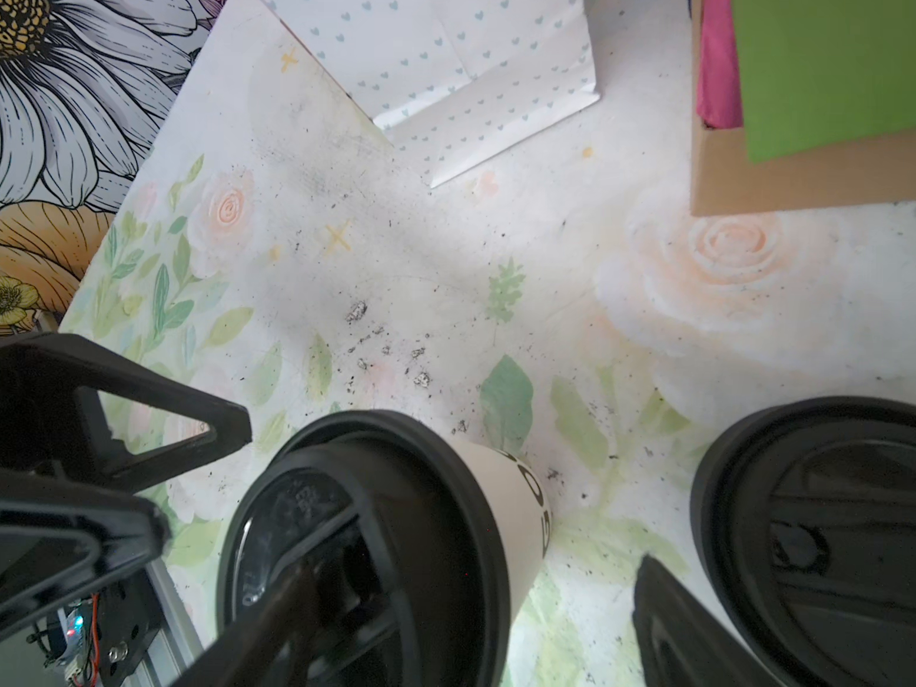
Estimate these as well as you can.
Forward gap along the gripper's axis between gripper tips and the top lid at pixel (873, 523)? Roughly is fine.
16 mm

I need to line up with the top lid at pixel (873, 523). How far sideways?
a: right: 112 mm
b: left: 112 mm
a

